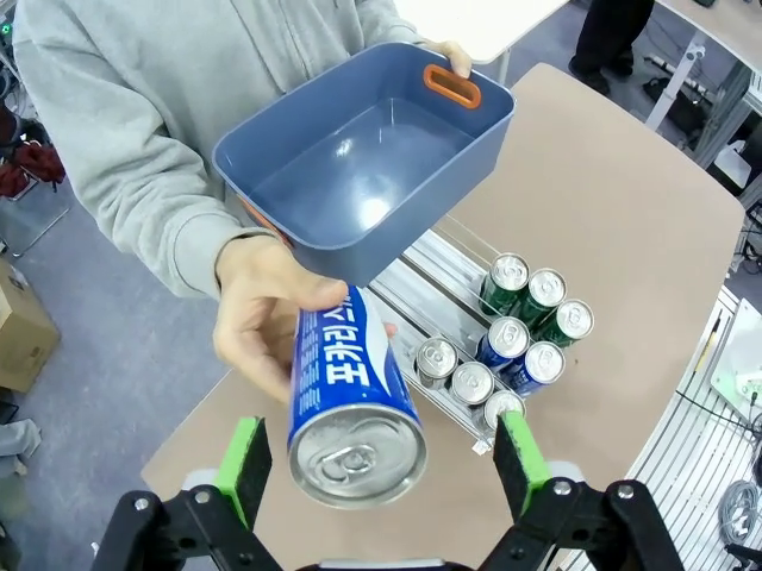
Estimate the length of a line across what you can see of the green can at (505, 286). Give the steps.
Real size ≈ 5.0 cm
Endpoints: (486, 276), (520, 294)
Apparent size = √((520 − 486)² + (294 − 276)²) = 38 px
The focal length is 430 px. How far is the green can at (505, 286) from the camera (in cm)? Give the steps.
Distance = focal length × real size / apparent size = 430 × 5.0 / 38 = 56.6 cm
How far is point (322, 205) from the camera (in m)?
0.469
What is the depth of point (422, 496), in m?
0.575
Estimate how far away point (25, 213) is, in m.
1.940
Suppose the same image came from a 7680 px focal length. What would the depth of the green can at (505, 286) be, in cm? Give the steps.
Distance = focal length × real size / apparent size = 7680 × 5.0 / 38 = 1010.5 cm
